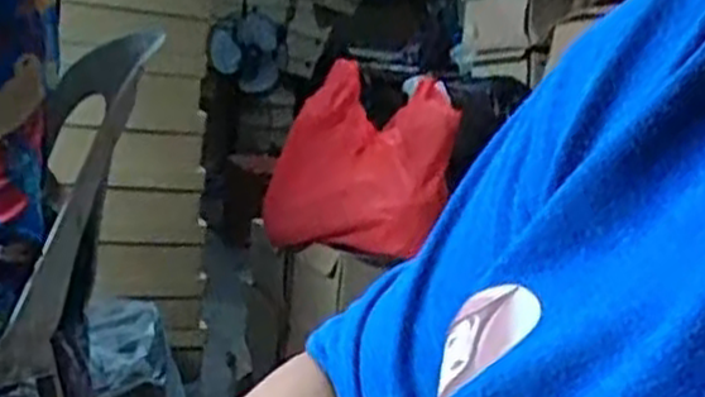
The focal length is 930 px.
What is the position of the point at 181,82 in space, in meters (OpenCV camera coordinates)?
(-0.367, -0.248, 1.992)

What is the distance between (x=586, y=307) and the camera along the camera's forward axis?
0.679ft

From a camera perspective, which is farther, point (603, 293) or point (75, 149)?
point (75, 149)

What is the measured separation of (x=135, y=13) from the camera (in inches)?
80.65

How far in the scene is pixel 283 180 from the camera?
1.219 metres

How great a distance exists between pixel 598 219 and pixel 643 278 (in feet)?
0.073

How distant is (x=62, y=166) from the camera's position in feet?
5.784

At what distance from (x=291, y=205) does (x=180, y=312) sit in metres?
0.887

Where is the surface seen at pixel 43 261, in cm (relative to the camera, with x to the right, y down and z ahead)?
(-34.0, 6.9, 100.4)

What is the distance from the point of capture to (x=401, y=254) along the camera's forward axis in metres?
1.173

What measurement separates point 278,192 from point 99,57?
1.102ft

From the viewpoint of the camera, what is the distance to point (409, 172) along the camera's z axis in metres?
1.144

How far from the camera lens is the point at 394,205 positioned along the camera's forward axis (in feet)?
3.728

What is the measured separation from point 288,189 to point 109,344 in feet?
2.172

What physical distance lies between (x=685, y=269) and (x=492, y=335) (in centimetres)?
4.8

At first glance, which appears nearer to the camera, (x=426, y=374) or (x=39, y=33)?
(x=426, y=374)

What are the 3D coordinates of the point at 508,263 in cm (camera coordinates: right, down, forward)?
(3.9, 1.6, 23.8)

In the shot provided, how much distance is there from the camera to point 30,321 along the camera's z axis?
40.26 inches

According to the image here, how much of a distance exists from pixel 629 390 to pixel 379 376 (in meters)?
0.136

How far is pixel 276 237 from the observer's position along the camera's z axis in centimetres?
127.5

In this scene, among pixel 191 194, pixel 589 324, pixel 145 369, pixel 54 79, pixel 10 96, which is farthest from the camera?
pixel 191 194

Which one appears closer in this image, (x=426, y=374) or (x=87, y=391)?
(x=426, y=374)

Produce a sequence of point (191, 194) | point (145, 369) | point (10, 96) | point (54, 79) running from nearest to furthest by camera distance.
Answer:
point (10, 96) < point (54, 79) < point (145, 369) < point (191, 194)
